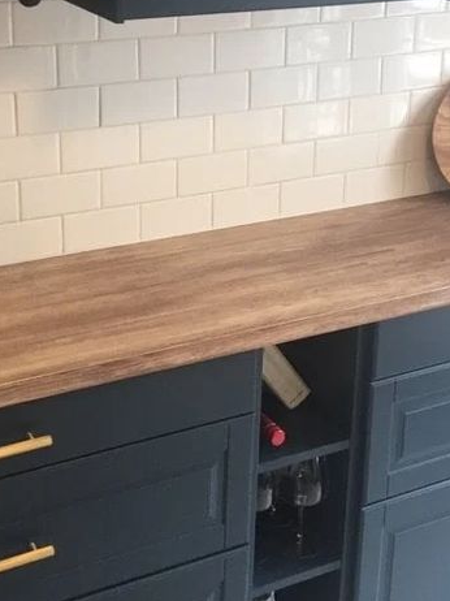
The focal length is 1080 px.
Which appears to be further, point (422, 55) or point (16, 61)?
point (422, 55)

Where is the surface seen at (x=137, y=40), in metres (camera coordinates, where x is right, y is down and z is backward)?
(-0.16, -0.48, -1.98)

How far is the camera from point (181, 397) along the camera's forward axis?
5.79ft

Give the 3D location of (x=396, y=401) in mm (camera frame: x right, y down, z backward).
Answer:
(310, 181, -2001)

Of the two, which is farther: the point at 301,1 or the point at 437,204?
the point at 437,204

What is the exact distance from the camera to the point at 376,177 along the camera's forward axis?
93.8 inches

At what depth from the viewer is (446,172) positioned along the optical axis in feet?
7.87

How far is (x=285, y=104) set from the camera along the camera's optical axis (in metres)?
2.19

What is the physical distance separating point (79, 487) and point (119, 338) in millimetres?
237

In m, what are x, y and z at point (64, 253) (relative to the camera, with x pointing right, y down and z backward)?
(-0.31, -0.09, -2.06)

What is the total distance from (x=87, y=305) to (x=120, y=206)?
303 millimetres

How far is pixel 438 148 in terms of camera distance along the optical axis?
2388mm

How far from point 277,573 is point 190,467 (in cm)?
37

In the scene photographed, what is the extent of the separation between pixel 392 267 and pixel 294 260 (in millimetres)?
185

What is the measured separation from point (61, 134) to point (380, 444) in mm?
815

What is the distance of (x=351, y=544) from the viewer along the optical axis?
6.88 feet

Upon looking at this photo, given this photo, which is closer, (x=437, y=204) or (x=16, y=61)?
(x=16, y=61)

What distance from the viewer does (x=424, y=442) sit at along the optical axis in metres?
2.08

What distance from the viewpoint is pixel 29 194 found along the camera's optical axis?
6.51 feet

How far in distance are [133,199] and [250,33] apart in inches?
15.8

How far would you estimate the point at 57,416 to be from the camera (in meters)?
1.66
